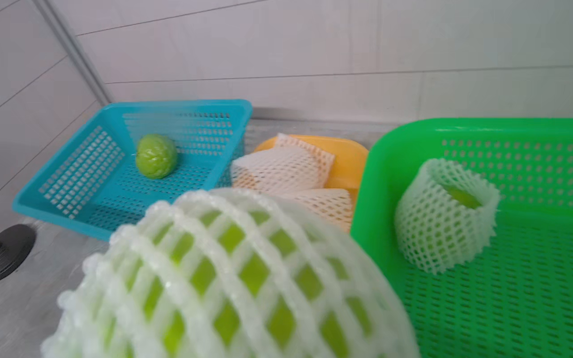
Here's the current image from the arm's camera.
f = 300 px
Query: Quick one: how much further out is the surface at [56, 62] than the surface at [330, 88]?
Result: 3.7 inches
Query: Need depth of the surface at [280, 88] from the camera.
Result: 22.0 inches
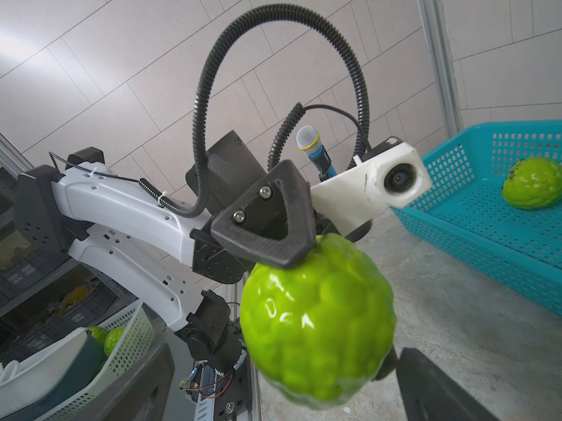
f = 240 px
Query: Quick one: how much further out is the surface at [123, 61] than the surface at [439, 242]?
Result: 6.9 inches
Query: Need depth of the surface at [403, 229] from the camera.
Result: 20.5 inches
